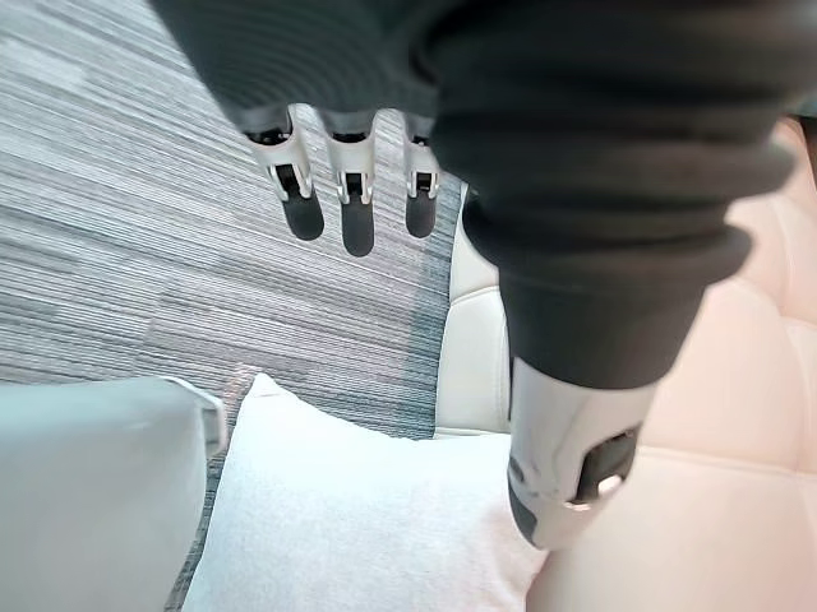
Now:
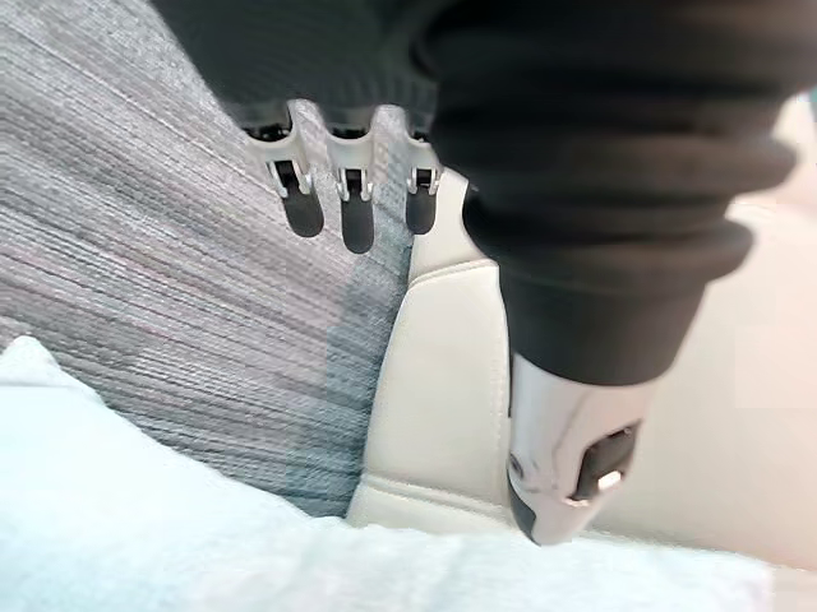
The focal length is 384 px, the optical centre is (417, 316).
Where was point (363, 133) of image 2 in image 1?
on the gripper
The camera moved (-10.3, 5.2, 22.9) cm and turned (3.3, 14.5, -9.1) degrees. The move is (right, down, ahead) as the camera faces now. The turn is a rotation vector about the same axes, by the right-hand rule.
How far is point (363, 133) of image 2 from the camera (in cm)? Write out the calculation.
In image 1: it moves with the camera, so can't triangulate
Depth by eye ≈ 12.2 cm
